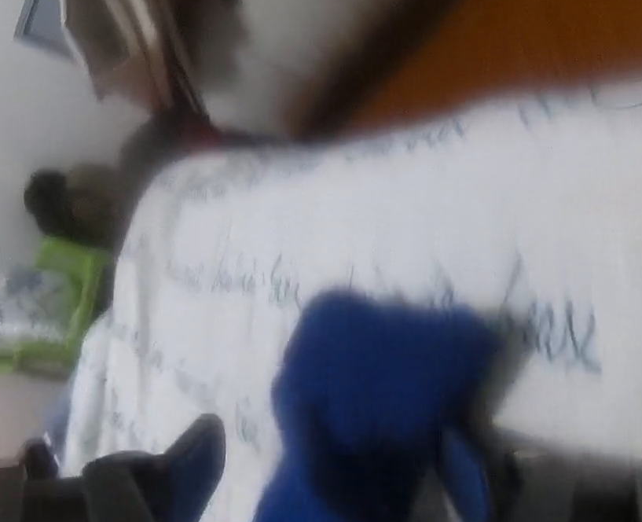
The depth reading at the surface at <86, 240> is 230.7 cm.
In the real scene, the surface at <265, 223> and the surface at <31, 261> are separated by 246.2 cm, point to point.
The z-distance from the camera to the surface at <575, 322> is 12.3 cm.
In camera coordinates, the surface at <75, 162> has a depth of 244.9 cm.
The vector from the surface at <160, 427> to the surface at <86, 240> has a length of 213.4 cm.
